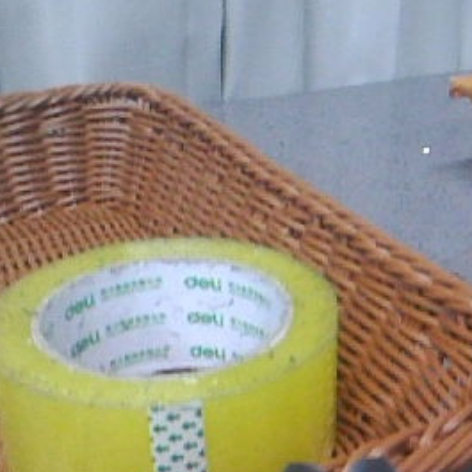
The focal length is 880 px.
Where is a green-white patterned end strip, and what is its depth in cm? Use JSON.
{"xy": [177, 424], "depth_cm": 23.7}
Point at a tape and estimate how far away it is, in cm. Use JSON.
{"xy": [196, 387], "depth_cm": 24.1}
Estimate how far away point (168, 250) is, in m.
0.316
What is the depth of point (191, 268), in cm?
31.1
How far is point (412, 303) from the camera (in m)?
0.307
